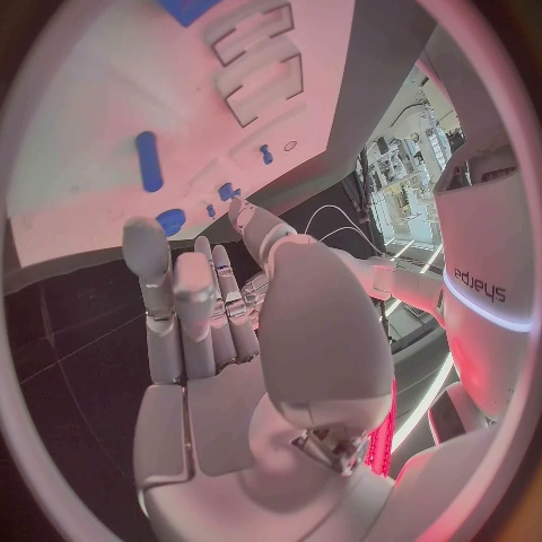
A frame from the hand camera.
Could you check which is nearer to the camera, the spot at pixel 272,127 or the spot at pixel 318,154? spot at pixel 272,127
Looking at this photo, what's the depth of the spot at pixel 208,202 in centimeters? 26.3
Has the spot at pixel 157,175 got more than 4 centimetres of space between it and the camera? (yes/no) yes
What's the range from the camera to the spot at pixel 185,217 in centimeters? 26.6
